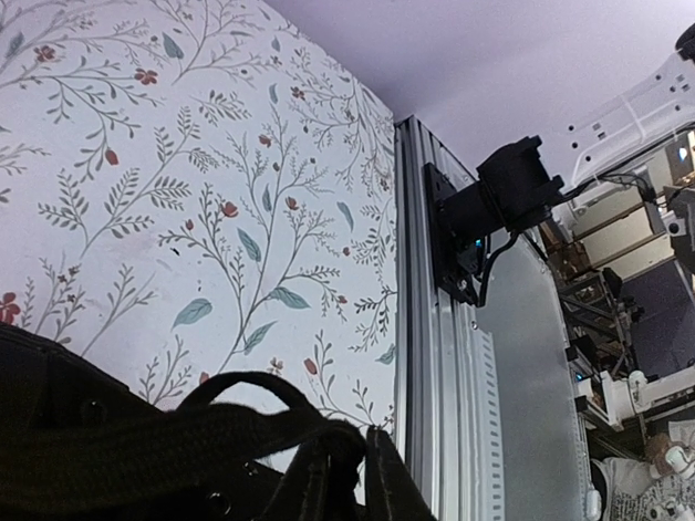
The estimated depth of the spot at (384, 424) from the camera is 24 cm.
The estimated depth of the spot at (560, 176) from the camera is 32 cm.
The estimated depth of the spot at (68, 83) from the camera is 17 cm.
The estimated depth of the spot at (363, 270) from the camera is 30 cm.
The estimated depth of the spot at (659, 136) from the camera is 26 cm.
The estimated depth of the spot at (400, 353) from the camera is 29 cm.
